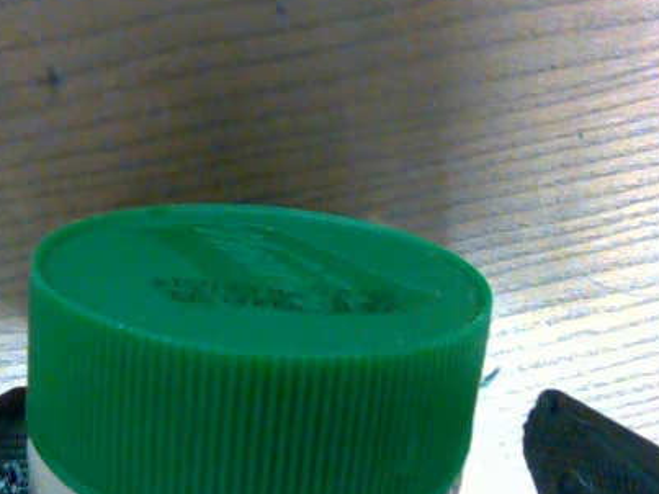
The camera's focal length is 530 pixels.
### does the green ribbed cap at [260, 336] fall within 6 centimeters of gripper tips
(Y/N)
Y

